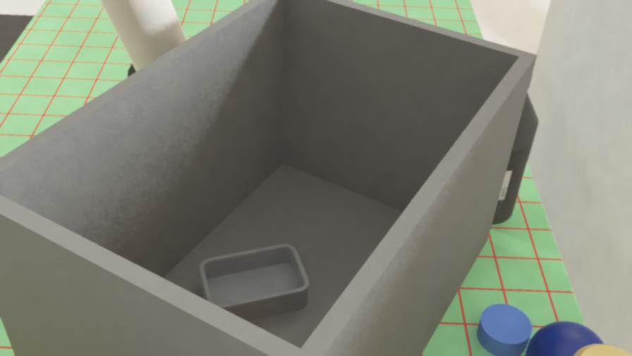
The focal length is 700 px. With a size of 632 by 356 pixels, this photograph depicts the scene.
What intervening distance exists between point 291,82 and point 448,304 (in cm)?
28.0

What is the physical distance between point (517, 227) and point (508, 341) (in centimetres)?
17.7

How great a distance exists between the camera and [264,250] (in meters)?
0.676

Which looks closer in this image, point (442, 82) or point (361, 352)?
point (361, 352)

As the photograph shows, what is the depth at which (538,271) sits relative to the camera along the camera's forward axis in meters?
0.708

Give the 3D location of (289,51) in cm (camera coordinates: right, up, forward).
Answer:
(-2.7, 13.0, 72.6)

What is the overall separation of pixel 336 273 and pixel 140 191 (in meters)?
0.210

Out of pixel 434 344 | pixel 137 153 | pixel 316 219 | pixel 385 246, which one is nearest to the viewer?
pixel 385 246

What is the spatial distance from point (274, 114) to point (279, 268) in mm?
172

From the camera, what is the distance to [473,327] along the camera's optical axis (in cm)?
65.0

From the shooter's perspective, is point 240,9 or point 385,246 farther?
point 240,9

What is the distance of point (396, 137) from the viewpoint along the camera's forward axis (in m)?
0.714

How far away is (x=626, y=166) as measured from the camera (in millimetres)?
1173

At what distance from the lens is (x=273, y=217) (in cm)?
75.0

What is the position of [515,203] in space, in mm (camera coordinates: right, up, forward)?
(216, -28, 762)

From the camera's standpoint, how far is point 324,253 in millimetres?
712

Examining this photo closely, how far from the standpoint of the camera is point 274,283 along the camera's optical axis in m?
0.674

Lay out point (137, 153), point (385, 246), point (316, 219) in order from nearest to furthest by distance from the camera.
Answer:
point (385, 246)
point (137, 153)
point (316, 219)

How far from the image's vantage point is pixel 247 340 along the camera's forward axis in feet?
1.176

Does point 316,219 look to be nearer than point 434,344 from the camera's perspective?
No

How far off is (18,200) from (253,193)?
330 millimetres

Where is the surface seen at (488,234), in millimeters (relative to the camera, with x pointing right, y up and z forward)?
(179, -58, 730)

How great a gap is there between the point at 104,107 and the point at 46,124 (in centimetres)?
39.2
